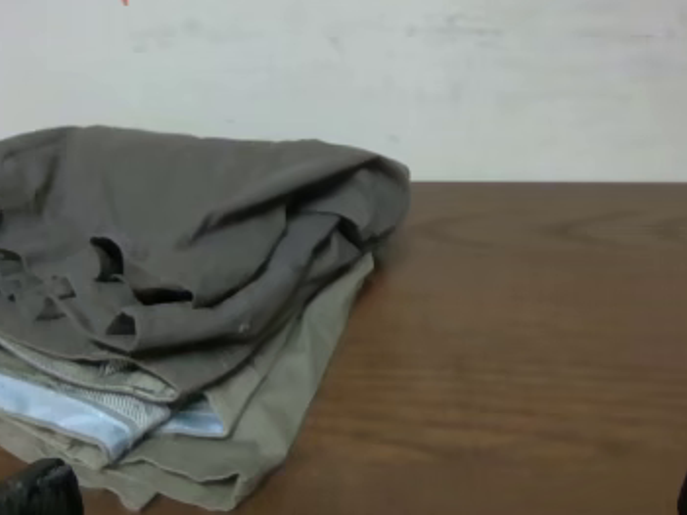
- the spot at (124, 463) camera range: 306 millimeters
- nearest pick (the spot at (447, 441), the white wall at (537, 30)): The spot at (447, 441)
- the spot at (134, 85) depth estimate: 594 millimeters
- the spot at (278, 492) depth: 305 millimeters
- measured depth of the spot at (194, 89): 593 millimeters
- lens-to-spot at (271, 71) distance: 583 millimeters
- the spot at (594, 228) range from camera: 536 millimeters
- measured distance the white wall at (537, 30) to the spot at (447, 441): 392 millimeters
